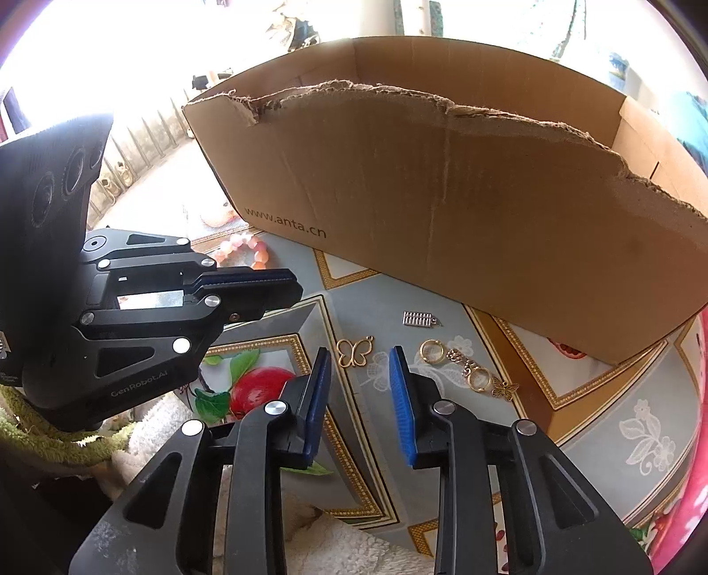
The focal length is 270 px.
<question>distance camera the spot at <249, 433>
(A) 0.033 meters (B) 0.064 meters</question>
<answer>(B)</answer>
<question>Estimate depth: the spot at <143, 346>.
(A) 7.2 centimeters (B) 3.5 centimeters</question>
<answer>(A)</answer>
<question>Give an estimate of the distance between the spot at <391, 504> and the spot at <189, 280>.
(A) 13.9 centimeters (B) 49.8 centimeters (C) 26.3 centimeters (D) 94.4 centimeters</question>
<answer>(A)</answer>
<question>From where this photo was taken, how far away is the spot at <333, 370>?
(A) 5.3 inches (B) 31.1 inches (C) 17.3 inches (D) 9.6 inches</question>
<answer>(A)</answer>
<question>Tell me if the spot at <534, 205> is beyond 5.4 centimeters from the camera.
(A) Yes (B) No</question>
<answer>(A)</answer>
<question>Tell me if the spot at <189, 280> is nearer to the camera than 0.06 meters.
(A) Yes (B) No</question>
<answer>(B)</answer>
